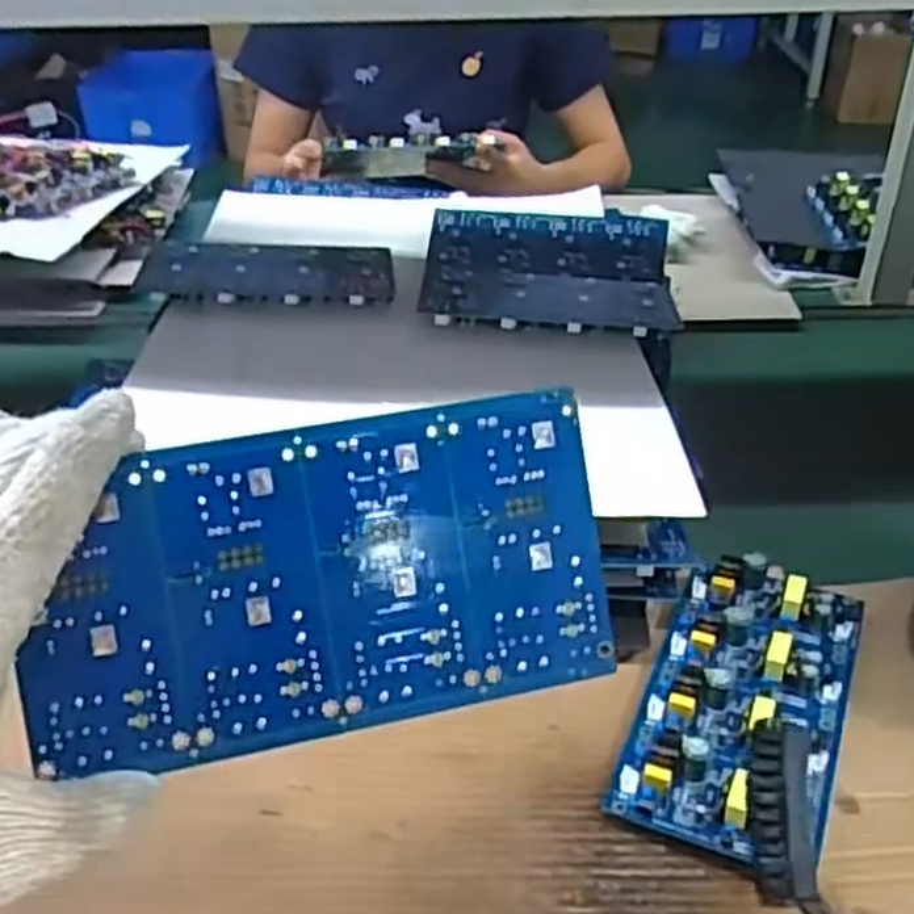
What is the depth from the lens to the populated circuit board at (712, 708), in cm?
53.8
